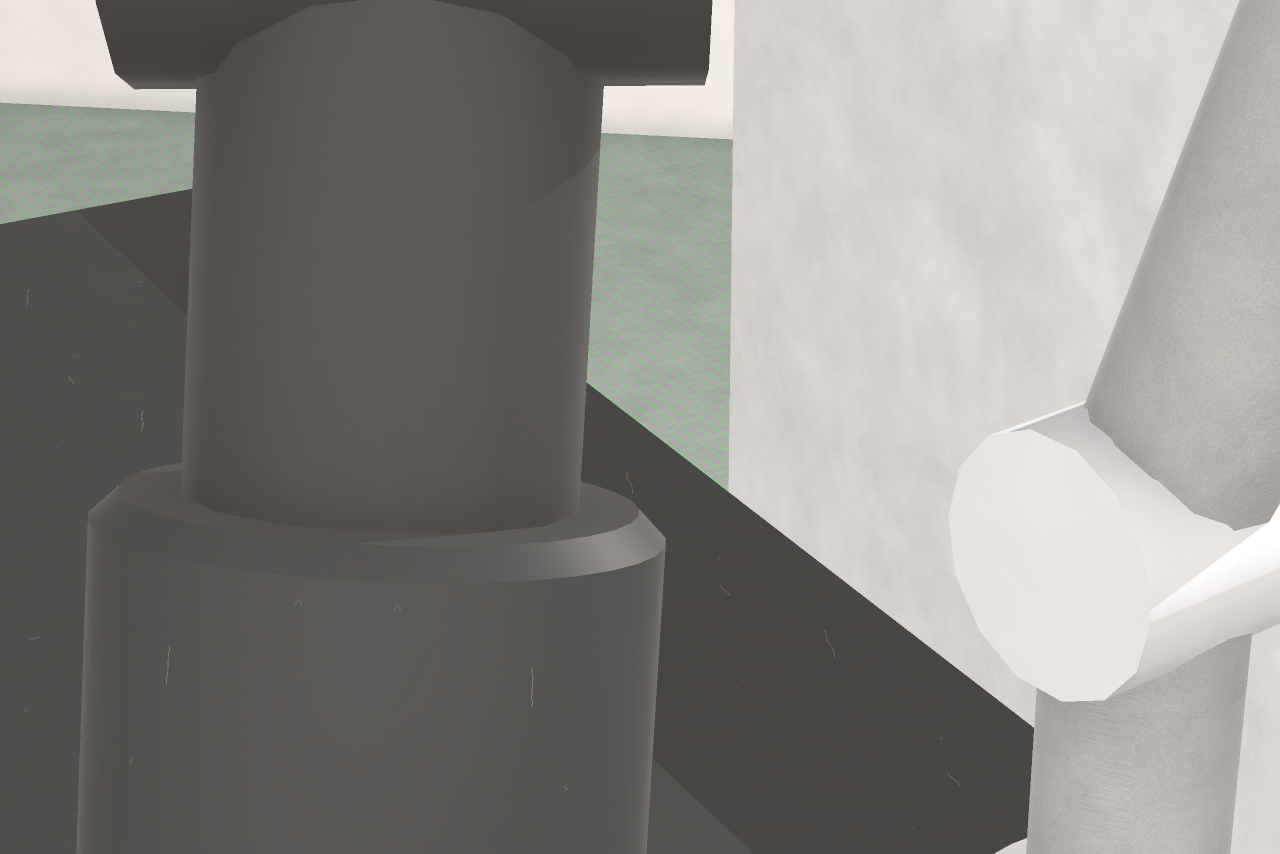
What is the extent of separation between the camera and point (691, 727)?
45.13 inches

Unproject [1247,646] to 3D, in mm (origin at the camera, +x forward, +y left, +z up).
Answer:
(910, -187, -67)

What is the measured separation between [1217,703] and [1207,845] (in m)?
0.052

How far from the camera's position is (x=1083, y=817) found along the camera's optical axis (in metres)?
0.925

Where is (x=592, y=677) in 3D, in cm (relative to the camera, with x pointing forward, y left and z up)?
(29.4, 0.5, -2.5)

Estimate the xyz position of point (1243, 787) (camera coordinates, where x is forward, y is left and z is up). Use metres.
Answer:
(1.529, -0.312, -0.186)

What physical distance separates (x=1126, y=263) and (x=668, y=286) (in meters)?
1.836

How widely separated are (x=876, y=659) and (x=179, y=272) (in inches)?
20.96

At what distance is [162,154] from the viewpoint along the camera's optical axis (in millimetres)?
3739

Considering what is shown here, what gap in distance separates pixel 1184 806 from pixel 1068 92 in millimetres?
685

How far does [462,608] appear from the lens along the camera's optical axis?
0.283m

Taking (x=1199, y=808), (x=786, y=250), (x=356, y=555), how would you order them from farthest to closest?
1. (x=786, y=250)
2. (x=1199, y=808)
3. (x=356, y=555)

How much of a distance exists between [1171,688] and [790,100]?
93.5cm

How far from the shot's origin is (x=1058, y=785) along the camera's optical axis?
930mm

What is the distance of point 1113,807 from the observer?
0.919 meters

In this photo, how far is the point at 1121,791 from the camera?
91.5 cm

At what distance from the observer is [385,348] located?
287mm

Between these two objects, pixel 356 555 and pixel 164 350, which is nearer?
pixel 356 555

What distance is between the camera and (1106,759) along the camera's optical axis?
913 mm

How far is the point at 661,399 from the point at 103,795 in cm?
277.4

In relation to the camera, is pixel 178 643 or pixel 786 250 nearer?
pixel 178 643

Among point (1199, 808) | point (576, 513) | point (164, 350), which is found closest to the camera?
point (576, 513)

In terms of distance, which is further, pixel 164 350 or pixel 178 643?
pixel 164 350
